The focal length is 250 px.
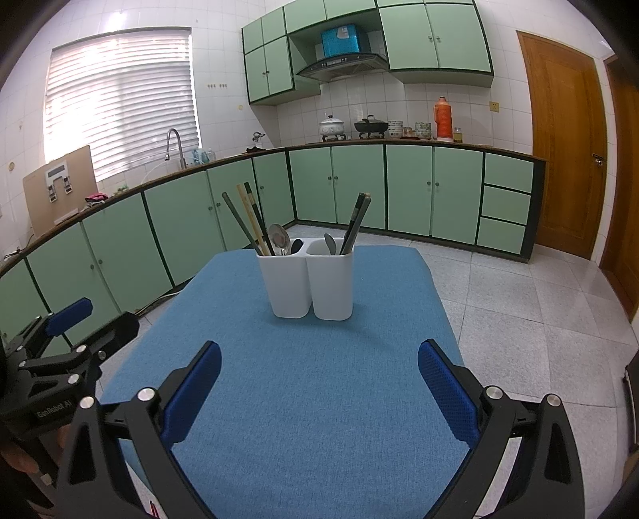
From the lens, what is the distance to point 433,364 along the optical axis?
0.292 ft

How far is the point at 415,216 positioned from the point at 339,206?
67.5 centimetres

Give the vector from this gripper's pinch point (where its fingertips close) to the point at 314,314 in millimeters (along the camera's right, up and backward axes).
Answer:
(-10, -39, -302)

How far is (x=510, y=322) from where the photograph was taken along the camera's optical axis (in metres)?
0.95

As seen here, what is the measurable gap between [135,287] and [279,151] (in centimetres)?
164.3

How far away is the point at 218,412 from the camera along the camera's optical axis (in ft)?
0.87

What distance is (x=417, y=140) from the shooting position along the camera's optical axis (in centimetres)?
144.0

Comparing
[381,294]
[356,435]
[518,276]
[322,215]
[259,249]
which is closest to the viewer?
[356,435]

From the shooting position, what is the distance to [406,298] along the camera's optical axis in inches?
17.32

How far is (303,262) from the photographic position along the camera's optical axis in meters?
0.37

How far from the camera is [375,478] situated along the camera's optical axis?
7.11 inches

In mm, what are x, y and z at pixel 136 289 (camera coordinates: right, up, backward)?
(-1165, -112, -1243)

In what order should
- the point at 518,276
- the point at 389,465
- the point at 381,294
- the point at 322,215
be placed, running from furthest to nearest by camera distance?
the point at 322,215 → the point at 518,276 → the point at 381,294 → the point at 389,465

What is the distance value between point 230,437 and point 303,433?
3.58 inches

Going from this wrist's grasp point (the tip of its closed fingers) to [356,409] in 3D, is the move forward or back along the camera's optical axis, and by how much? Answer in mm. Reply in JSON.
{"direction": "forward", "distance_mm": 133}

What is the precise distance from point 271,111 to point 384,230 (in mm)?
1974

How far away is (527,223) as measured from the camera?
1.23m

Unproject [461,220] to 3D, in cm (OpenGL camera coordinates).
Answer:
(103.1, 37.1, -154.3)

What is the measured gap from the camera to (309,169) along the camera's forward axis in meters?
2.07

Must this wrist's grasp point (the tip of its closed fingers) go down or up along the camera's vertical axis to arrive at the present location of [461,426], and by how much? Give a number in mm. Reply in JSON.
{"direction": "down", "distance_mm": 17}

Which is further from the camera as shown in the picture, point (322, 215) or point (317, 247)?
point (322, 215)

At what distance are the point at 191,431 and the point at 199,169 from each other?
64.26 inches

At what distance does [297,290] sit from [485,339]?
0.99m

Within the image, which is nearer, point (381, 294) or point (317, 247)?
point (317, 247)

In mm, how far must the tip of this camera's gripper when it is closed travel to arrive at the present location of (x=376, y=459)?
189

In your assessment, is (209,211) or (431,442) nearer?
(431,442)

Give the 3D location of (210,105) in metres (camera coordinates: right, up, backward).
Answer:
(-1.050, 1.611, -1.794)
